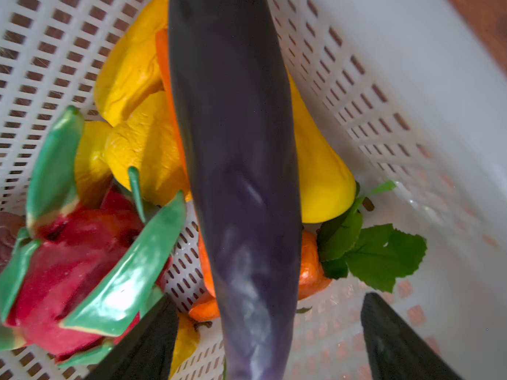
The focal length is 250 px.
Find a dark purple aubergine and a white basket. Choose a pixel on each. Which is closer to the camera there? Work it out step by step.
Dark purple aubergine: at (236, 144), depth: about 8.0 cm
White basket: at (465, 144), depth: about 5.8 cm
Compare the depths: 5.8 < 8.0
Closer: white basket
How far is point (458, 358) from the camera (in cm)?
8.5
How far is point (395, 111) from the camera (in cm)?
7.3
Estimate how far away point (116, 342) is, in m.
0.147
